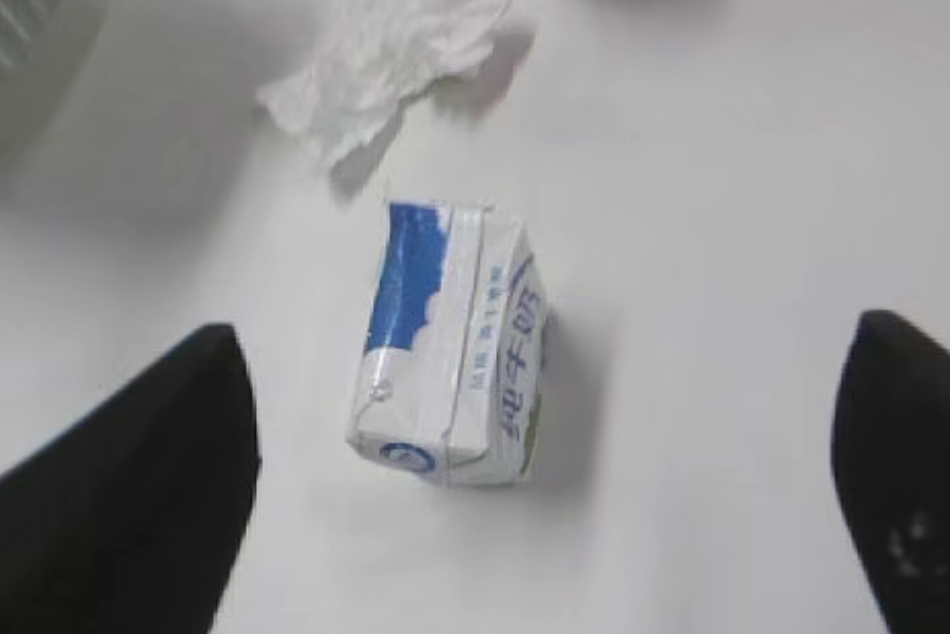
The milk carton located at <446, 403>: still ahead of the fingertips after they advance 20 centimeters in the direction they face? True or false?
False.

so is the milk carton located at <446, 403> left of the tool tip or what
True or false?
True.

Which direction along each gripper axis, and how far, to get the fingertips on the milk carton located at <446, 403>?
Left: 2.4 centimeters; down: 7.4 centimeters; forward: 10.1 centimeters.

